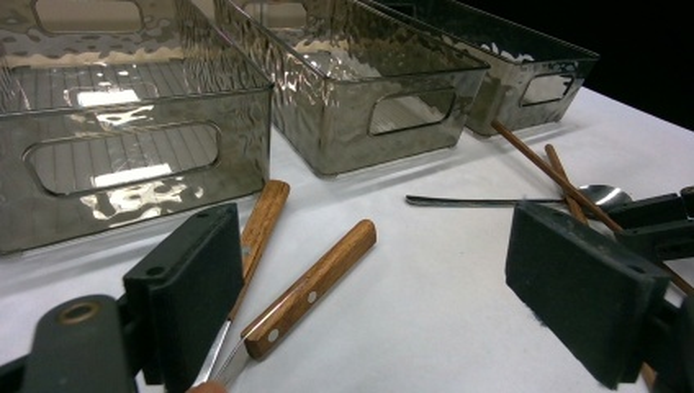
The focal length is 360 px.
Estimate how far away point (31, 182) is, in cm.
16.1
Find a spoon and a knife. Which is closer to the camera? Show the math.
Spoon: pixel (608, 197), depth ≈ 27.3 cm
Knife: pixel (264, 333), depth ≈ 15.5 cm
Depths: 15.5 < 27.3
Answer: knife
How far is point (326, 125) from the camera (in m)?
0.238
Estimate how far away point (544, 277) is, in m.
0.082
